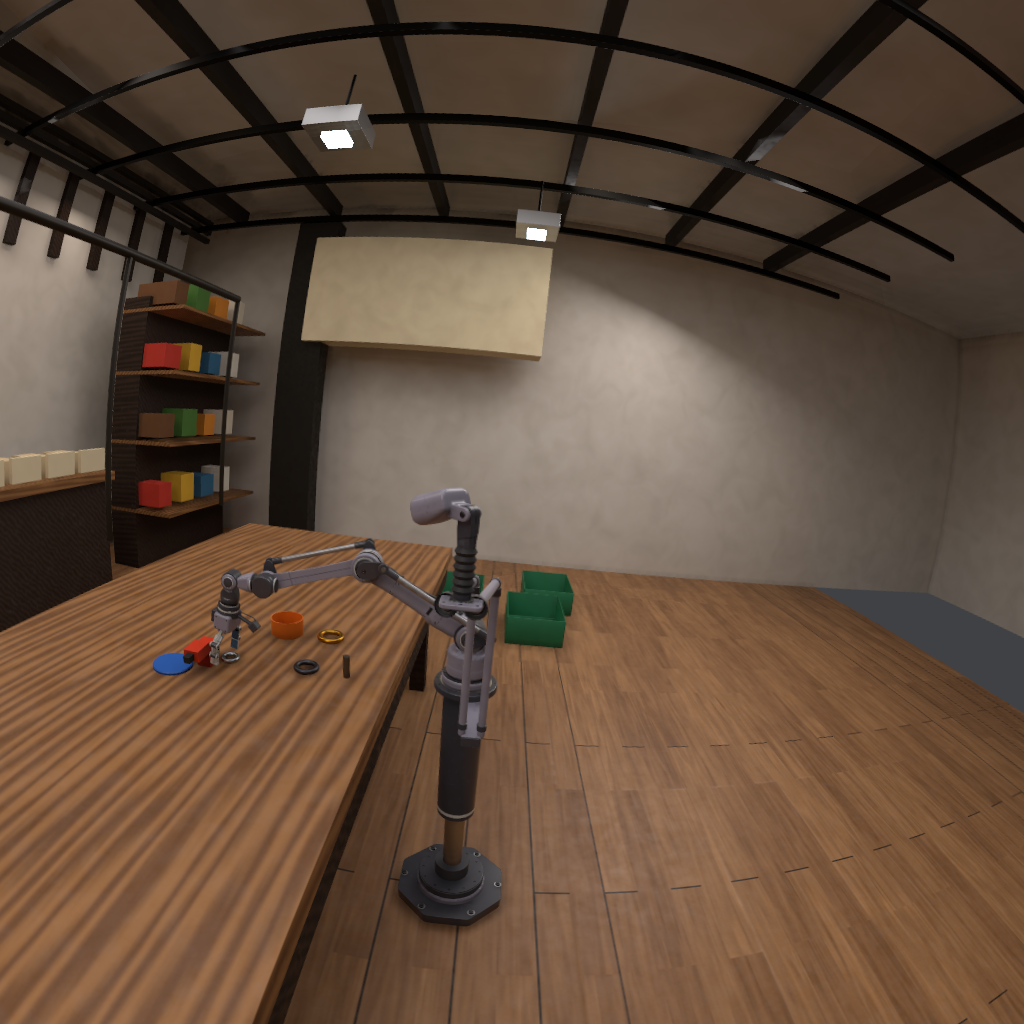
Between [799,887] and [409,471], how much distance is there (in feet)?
17.637

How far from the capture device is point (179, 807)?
65.9 centimetres

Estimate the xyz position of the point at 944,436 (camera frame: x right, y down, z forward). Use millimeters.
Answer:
(6779, -1183, 5726)

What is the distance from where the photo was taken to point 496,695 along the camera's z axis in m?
2.879

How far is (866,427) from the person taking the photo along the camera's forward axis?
5.712 m

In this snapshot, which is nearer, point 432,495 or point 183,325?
point 432,495

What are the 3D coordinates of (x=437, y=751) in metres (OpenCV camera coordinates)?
(-0.367, 1.178, 2.254)

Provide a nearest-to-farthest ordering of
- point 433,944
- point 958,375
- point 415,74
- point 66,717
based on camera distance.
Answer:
point 66,717 → point 433,944 → point 415,74 → point 958,375

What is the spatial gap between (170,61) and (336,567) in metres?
4.062

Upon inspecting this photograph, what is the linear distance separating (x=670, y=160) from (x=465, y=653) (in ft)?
14.749

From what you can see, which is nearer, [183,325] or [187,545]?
[183,325]

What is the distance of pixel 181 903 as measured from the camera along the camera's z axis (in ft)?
1.527

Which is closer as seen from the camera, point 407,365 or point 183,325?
point 183,325

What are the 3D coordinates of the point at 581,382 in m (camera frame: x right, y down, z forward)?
(0.804, -1.498, 5.625)

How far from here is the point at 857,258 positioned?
4.354m

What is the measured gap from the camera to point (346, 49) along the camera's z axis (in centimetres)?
226.8

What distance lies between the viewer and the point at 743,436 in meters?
5.735

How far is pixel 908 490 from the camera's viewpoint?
5.862m

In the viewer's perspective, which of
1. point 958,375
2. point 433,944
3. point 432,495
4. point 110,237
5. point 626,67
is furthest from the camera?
point 958,375

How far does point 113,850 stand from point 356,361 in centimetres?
569.5

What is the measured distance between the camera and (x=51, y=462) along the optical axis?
7.975ft

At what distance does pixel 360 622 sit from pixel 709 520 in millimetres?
5200

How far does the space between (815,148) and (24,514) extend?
6425 mm
